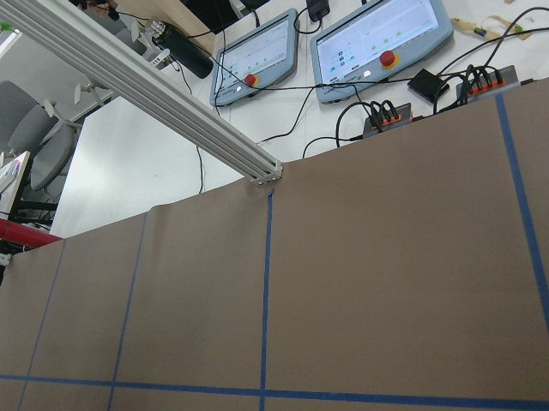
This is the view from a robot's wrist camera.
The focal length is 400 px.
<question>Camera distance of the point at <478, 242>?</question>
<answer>~50.3 cm</answer>
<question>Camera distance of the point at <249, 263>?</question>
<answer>~72.5 cm</answer>
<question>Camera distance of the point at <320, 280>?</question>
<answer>~62.2 cm</answer>
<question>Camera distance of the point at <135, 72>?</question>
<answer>~51.5 cm</answer>
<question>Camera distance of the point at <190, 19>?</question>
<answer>~125.5 cm</answer>
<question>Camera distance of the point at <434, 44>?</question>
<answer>~74.5 cm</answer>
